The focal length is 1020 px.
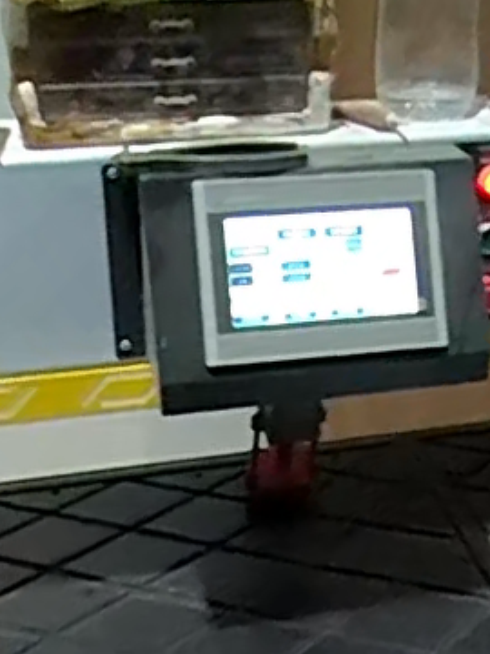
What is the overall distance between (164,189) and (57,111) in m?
0.130

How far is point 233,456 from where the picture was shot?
3.942 feet

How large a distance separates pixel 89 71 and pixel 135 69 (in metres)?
0.037

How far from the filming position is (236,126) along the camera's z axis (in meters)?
0.855

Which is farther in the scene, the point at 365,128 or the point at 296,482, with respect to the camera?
the point at 296,482

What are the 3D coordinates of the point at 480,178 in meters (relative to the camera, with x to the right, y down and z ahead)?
(0.205, -0.129, 0.875)

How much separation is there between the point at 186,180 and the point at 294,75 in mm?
145

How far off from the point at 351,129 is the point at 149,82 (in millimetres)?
179

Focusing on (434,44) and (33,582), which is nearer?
(434,44)

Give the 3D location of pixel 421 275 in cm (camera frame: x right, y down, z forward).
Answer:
(14.5, -4.2, 82.4)

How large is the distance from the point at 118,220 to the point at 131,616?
414mm

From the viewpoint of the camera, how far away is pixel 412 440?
4.124 ft

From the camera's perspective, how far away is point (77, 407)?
912 mm

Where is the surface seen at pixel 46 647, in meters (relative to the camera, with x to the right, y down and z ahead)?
(-0.187, 0.302, 0.979)

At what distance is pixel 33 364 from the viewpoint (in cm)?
91.5

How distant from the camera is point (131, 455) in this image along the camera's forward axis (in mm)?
1247

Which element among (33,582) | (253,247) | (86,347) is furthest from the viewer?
(33,582)

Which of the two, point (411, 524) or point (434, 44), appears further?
point (411, 524)

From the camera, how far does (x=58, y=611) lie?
1.027 m

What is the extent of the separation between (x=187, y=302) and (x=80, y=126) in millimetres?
176

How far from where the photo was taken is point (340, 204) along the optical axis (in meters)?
0.812

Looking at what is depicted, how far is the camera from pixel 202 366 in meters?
0.804

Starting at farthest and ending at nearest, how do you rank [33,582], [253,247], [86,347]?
[33,582] → [86,347] → [253,247]
